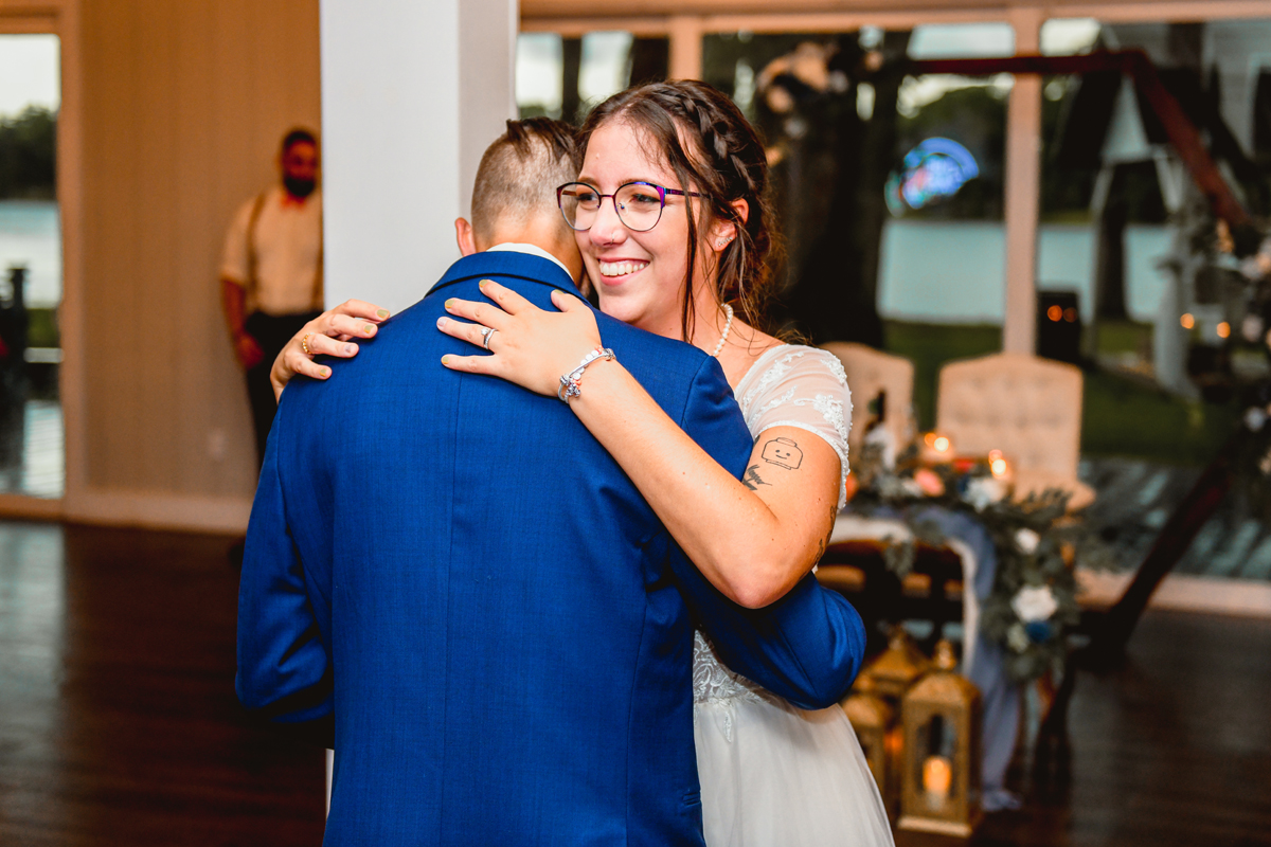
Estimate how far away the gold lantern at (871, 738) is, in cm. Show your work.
Edges: (861, 673), (881, 794)
Physical size ≈ 35.6 cm
Size in pixels = sqrt((881 - 861)^2 + (794 - 673)^2) = 123 px
Focal length ≈ 1130 px
Distance from the camera = focal length * physical size / size in pixels = 1130 * 35.6 / 123 = 327.1 cm
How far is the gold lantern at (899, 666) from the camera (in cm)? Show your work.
Edges: (916, 645), (875, 686)
Physical size ≈ 17.6 cm
Size in pixels = sqrt((916 - 875)^2 + (686 - 645)^2) = 58 px
Distance from the camera = focal length * physical size / size in pixels = 1130 * 17.6 / 58 = 342.9 cm
